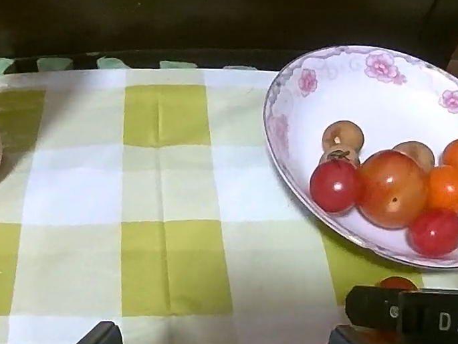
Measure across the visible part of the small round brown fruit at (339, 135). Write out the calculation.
Actual size ≈ 2.5 cm
Edge pixels: (323, 134), (364, 138)
Apparent size = √((364 - 323)² + (138 - 134)²) = 41 px
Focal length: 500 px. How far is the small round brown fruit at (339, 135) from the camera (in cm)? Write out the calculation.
Depth = focal length · actual size / apparent size = 500 · 2.5 / 41 = 30.5 cm
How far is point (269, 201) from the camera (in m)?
0.296
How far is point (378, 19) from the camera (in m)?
0.389
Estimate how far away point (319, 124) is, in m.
0.329
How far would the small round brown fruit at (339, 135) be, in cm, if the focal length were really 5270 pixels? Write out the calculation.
Depth = focal length · actual size / apparent size = 5270 · 2.5 / 41 = 321.3 cm
